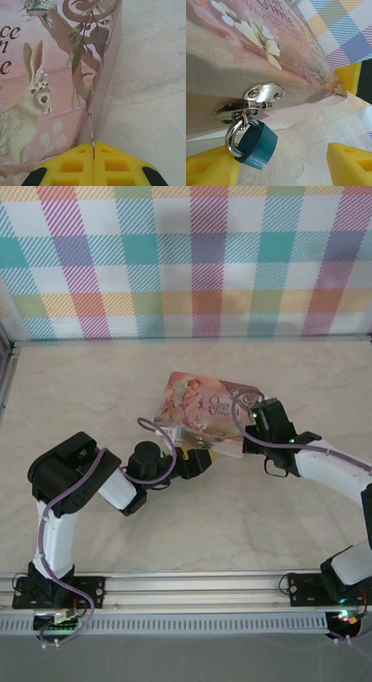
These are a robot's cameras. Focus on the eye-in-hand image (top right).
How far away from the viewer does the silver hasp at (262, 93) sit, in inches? 2.7
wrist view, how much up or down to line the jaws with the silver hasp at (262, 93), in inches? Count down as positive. -1.6
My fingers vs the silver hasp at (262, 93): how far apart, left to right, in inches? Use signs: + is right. -0.4
